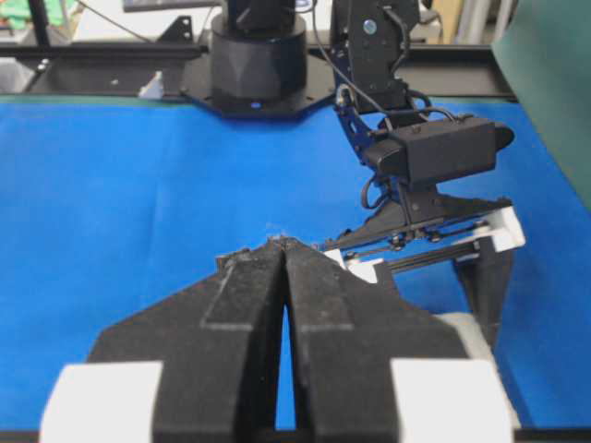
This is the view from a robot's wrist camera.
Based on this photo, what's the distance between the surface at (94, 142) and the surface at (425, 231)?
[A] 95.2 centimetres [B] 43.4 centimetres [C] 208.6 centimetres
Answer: B
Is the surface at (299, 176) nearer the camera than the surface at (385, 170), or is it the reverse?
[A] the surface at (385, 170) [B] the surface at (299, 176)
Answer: A
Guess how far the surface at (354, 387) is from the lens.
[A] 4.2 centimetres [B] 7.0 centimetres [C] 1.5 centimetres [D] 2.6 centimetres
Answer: B
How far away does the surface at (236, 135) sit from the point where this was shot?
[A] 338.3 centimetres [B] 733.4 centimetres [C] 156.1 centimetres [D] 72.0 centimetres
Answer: D
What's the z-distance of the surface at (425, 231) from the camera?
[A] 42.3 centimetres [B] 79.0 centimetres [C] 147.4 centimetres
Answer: A
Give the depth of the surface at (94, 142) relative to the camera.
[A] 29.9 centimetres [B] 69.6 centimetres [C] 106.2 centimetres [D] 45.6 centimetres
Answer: B
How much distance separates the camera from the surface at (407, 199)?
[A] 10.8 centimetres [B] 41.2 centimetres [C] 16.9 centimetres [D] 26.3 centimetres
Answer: B
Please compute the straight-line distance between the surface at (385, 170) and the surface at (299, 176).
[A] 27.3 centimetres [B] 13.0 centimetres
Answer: A
